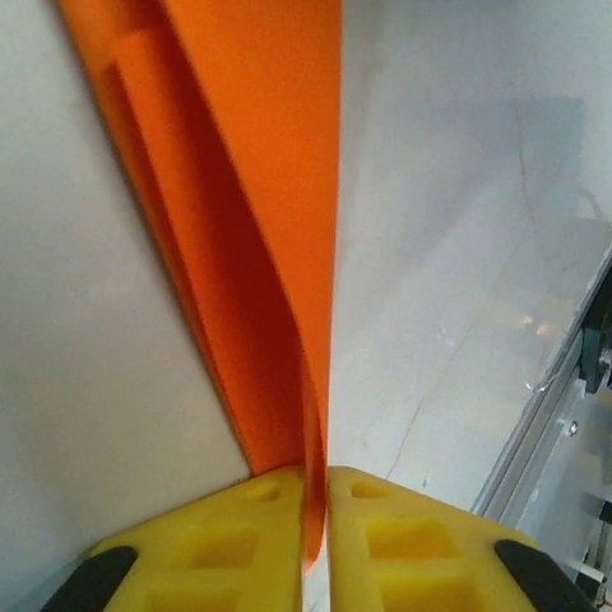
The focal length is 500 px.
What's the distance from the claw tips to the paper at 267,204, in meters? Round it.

0.06

